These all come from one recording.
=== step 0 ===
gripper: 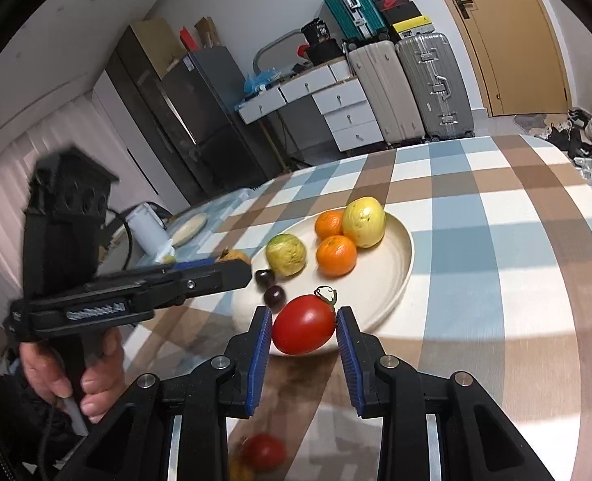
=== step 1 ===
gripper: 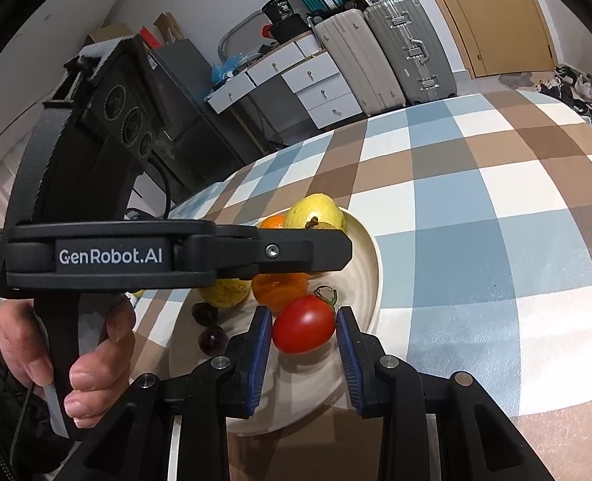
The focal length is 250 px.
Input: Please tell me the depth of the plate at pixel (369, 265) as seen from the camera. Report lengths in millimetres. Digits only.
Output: 157
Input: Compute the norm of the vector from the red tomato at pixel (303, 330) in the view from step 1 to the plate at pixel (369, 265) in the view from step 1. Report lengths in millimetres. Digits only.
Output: 67
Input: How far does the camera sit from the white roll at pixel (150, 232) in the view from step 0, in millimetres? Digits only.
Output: 1032
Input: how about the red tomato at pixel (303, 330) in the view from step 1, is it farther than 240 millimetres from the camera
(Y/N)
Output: N
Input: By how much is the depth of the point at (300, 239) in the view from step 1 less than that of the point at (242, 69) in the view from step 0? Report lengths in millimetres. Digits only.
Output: 1859
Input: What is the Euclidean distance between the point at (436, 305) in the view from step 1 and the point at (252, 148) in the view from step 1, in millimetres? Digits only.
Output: 2185
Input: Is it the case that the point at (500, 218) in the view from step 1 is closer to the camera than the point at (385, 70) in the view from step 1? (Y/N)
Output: Y
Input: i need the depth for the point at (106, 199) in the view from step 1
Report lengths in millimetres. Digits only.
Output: 95
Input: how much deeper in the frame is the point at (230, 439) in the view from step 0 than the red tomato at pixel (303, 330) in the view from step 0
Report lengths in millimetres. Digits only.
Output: 44
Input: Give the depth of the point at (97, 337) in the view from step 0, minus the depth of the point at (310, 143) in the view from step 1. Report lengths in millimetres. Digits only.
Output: -309
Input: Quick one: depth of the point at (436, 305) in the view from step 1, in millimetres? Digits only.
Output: 127
